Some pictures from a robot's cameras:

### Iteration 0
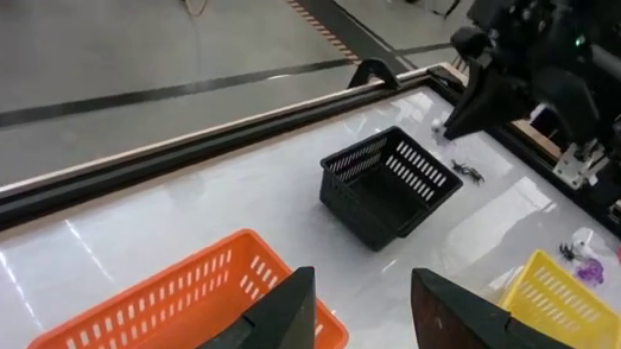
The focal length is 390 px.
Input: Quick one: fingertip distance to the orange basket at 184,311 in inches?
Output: around 8.5 inches

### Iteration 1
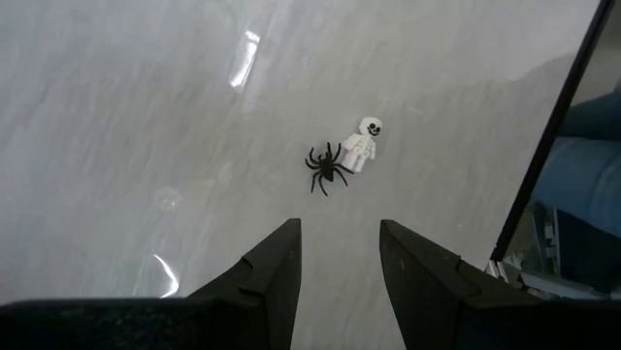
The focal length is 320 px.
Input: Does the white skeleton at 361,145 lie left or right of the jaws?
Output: right

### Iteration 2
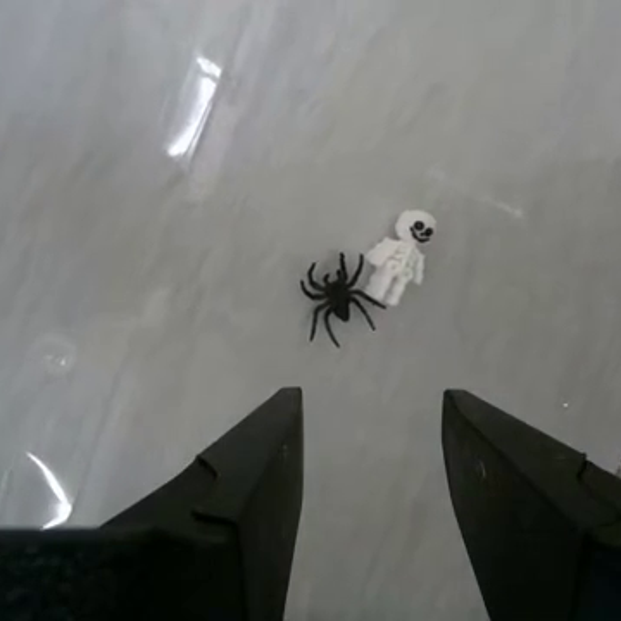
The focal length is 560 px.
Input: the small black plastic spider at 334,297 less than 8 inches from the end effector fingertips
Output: yes
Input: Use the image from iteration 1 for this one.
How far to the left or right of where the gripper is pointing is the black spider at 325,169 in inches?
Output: left 0.1 inches

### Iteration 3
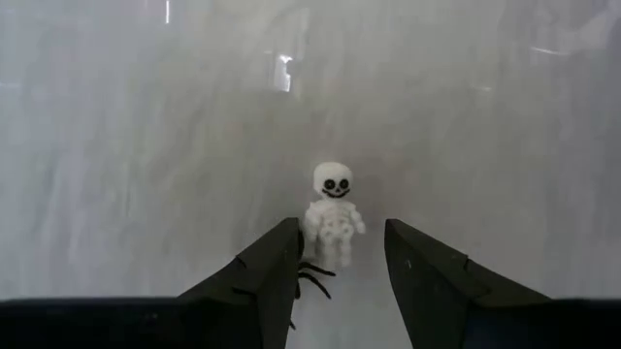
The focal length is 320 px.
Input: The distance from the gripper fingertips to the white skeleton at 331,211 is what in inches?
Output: around 0.4 inches
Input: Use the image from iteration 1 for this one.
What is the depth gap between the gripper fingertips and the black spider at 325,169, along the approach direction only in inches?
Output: around 3.5 inches
